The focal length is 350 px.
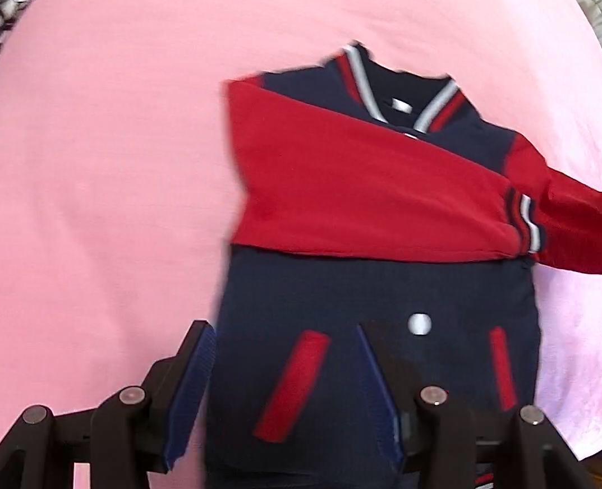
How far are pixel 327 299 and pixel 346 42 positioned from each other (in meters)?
0.254

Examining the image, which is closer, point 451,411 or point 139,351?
point 451,411

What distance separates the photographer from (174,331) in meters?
0.222

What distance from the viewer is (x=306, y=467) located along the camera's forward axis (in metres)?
0.210

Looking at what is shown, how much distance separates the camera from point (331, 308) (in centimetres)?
24.4

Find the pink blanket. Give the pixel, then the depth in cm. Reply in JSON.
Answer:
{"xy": [100, 169], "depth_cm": 23.2}

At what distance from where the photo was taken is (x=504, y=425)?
6.9 cm

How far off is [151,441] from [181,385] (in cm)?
2.0

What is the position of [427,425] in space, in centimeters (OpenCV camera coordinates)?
(3.0, 4.2, 6.9)

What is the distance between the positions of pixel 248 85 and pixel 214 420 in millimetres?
259

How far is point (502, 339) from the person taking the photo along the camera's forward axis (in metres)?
0.277

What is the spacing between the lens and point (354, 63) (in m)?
0.296

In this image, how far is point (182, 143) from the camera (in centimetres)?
24.9

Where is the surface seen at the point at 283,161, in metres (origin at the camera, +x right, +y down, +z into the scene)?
(-0.013, -0.062, 0.256)

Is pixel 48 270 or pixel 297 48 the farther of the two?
pixel 297 48

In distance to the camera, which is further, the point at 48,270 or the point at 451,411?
the point at 48,270

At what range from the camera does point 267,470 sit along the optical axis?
0.205 m

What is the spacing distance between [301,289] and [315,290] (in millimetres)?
10
